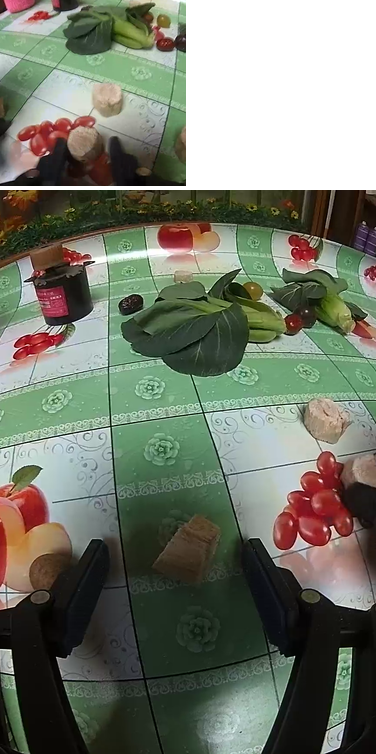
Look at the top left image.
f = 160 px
How far should the jaws open to grab the beige cylinder chunk located at column 83, row 143? [mm] Answer: around 28 millimeters
the depth at the beige cylinder chunk located at column 83, row 143? [mm] Answer: around 112 millimeters
